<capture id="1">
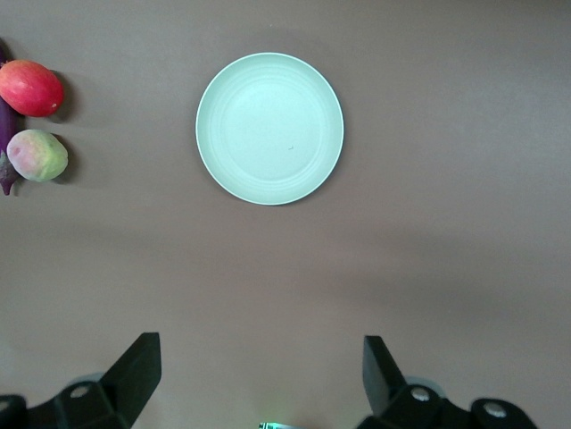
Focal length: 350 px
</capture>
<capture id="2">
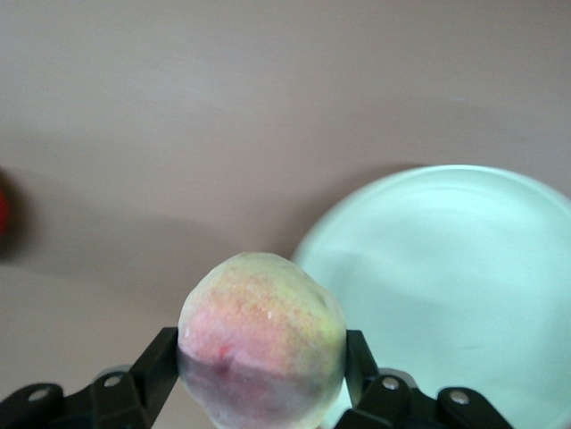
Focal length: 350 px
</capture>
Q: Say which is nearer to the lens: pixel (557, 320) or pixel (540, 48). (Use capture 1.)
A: pixel (540, 48)
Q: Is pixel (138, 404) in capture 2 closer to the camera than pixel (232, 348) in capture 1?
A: yes
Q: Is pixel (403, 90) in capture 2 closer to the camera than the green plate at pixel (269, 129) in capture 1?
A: yes
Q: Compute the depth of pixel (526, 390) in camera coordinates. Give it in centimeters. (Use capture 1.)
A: 63.2
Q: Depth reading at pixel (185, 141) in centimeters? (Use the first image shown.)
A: 56.2
